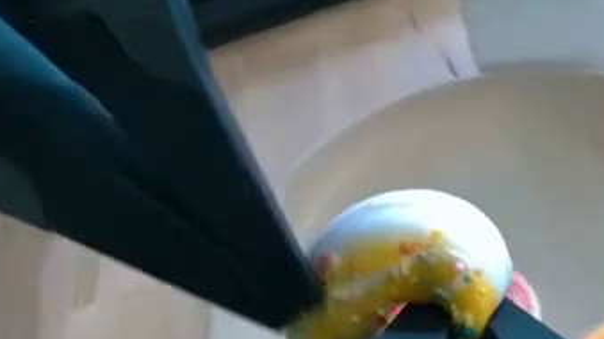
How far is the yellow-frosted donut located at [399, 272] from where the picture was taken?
8.9 centimetres
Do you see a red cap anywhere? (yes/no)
no
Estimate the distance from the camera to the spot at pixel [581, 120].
20.9 centimetres
